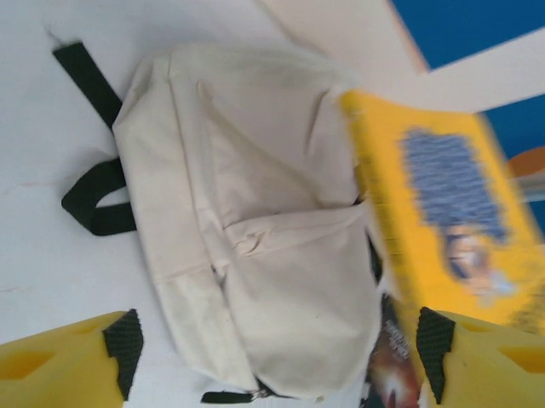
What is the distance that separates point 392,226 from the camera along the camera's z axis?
0.172m

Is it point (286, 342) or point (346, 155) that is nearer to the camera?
point (286, 342)

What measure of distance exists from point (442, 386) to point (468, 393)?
0.039 ft

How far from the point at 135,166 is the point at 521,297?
0.275m

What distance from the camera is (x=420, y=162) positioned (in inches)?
7.91

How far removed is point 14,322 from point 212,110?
0.741ft

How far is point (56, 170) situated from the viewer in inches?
9.68

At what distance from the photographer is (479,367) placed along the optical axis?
0.067 metres

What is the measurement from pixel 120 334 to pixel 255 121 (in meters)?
0.294

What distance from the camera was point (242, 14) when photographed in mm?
414

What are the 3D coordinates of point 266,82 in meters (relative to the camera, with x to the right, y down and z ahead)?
(-0.008, -0.138, 0.383)

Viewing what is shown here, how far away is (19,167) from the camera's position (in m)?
0.230

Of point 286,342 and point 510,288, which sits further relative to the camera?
point 286,342

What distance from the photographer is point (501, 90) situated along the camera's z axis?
51.8 cm

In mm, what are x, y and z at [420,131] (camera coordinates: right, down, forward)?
(94, -45, 213)

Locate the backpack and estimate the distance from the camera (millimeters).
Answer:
(256, 221), 324 millimeters

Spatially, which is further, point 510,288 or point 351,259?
point 351,259

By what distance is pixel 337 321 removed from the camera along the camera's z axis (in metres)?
0.380
